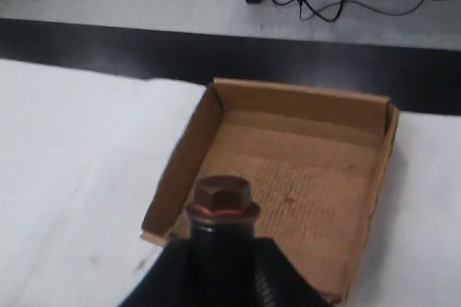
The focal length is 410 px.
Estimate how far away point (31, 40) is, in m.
0.570
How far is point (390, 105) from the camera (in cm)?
30.7
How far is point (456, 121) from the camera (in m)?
0.323
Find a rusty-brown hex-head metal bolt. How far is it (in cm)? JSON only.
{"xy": [222, 197], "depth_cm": 10.4}
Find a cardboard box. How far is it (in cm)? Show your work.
Pixel: (312, 148)
Edges: (180, 140), (375, 205)
Size in the image = sqrt((375 - 180)^2 + (205 - 140)^2) = 206 px
Real size ≈ 16.6 cm
Depth = focal length * real size / size in the image = 410 * 16.6 / 206 = 33.0 cm
